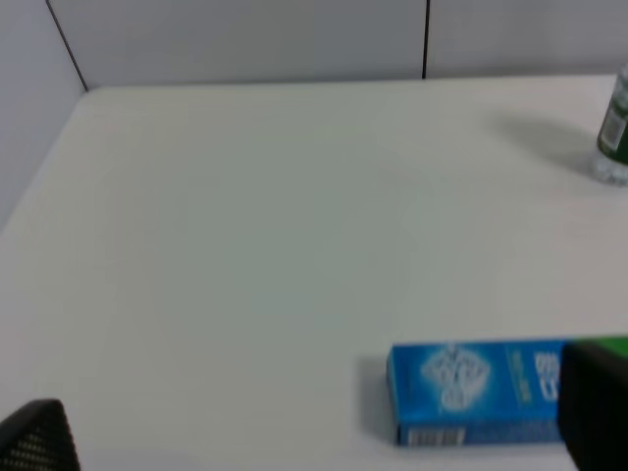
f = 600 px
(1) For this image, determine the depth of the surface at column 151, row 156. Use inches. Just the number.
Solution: 24.0
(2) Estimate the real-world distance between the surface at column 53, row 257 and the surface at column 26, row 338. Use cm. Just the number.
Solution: 8.4
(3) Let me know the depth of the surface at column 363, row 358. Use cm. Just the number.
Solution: 42.6
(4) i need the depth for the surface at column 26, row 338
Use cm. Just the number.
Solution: 45.3
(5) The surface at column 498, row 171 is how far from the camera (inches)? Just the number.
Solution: 22.4
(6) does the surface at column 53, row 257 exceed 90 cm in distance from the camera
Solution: no
